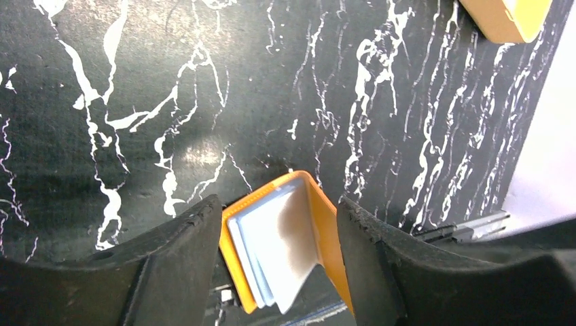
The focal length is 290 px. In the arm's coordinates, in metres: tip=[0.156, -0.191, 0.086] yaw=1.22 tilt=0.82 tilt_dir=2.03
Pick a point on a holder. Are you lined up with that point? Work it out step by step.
Holder: at (322, 225)
Going straight down, the gripper lands at: (218, 165)
Offset right in the image ≈ 0.067 m
Offset up in the image ≈ -0.052 m
Image right, in the arm's axes = (cos(yaw), sin(yaw)) = (cos(1.22), sin(1.22)) = (0.344, 0.939)
Image up, in the arm's axes = (-sin(yaw), cos(yaw)) = (-0.939, 0.344)
Move = offset right · image right + offset up · image up = 0.067 · (0.344, 0.939) + (-0.052) · (-0.939, 0.344) = (0.072, 0.045) m
Goal = tip + move = (0.156, -0.191) + (0.072, 0.045) = (0.228, -0.146) m
Distance to move = √(0.072² + 0.045²) = 0.085 m
Lined up (within 0.02 m)? 0.085 ≥ 0.02, so no
